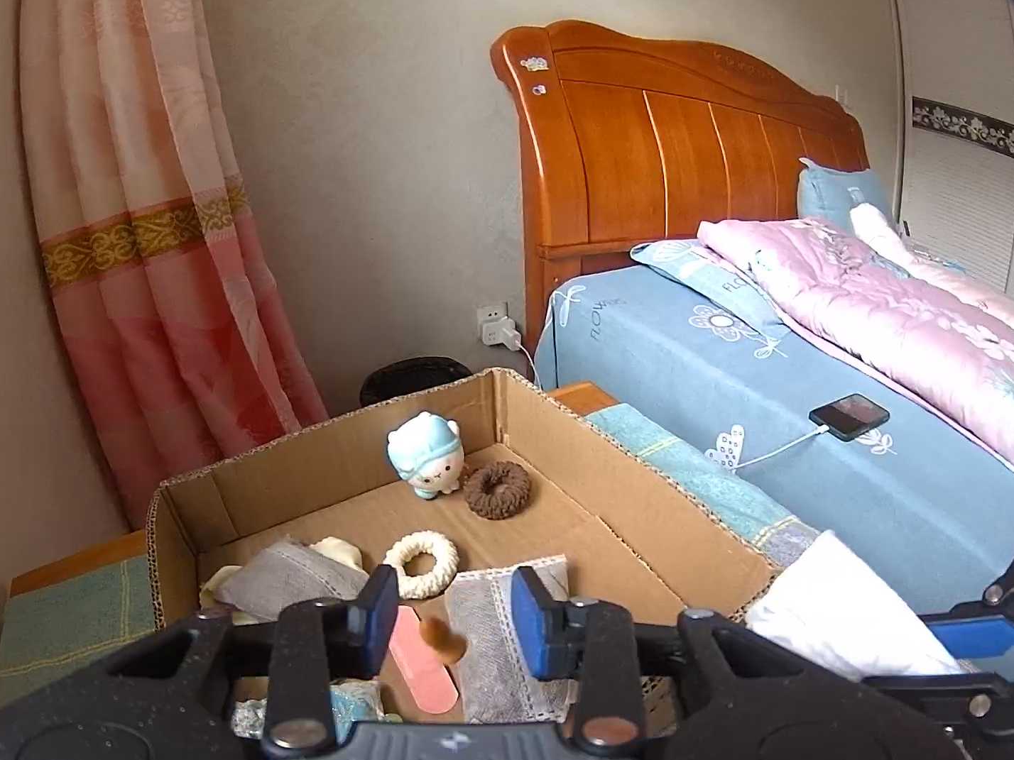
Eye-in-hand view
How far off is the blue-capped plush toy seen at (426, 454) from whoever took this picture? [mm] Return JSON.
Answer: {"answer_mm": 327}
With the gripper opened to 90 mm, will the brown scrunchie seen at (497, 489) fit between the fingers? Return JSON.
Answer: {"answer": true}
will need to grip the blue-capped plush toy seen at (426, 454), how wide is it
[mm] Return JSON.
Answer: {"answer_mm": 45}
Need the farther of the brown scrunchie seen at (497, 489) and the wooden headboard seen at (643, 140) from the camera. Return JSON.
Answer: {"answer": "wooden headboard"}
